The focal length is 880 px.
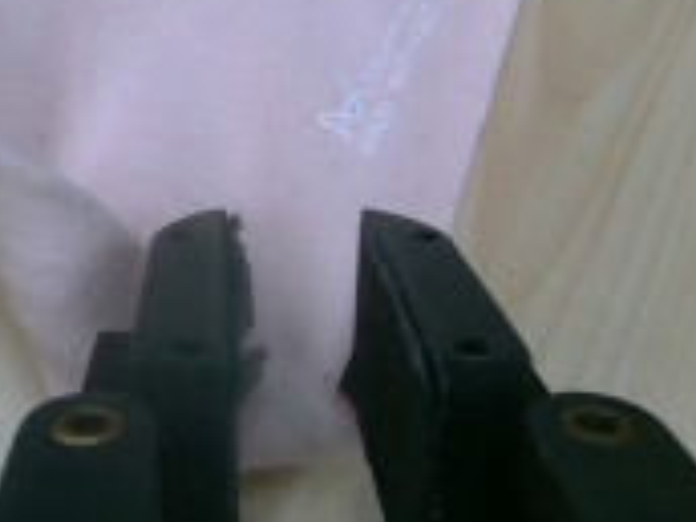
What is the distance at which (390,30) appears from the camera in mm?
136

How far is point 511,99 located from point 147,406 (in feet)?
0.33

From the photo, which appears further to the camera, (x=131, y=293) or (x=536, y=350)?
(x=536, y=350)

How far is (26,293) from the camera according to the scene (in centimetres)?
9.1

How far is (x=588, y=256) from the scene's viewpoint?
142 millimetres

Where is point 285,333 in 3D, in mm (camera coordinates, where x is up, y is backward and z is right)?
(-8, -99, -7)

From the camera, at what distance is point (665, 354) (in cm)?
13.8

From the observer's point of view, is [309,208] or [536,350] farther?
[536,350]

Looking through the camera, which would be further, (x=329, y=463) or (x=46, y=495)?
(x=329, y=463)

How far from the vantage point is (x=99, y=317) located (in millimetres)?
91

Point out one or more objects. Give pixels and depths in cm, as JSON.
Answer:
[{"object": "pink sock", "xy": [265, 6], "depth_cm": 12.8}]

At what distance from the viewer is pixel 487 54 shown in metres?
0.15

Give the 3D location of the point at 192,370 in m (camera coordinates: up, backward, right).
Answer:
(-0.009, -0.071, -0.013)

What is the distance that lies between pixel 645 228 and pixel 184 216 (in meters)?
0.08

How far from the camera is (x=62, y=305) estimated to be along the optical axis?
0.293ft

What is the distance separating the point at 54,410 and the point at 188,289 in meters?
0.02

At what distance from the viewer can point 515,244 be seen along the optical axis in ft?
0.45
